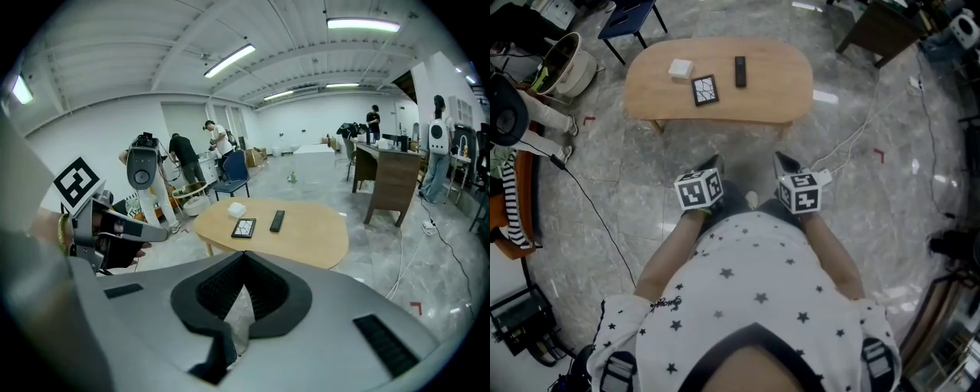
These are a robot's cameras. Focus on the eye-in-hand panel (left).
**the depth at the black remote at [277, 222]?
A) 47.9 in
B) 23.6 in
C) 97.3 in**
B

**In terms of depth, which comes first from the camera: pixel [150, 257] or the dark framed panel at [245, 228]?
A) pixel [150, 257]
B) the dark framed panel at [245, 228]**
B

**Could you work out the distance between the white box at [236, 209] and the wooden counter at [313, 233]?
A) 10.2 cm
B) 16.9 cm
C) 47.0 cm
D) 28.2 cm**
C

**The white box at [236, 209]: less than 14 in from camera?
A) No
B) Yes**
A

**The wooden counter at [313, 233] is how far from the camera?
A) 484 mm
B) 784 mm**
A

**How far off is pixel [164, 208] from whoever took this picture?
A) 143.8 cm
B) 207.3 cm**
A

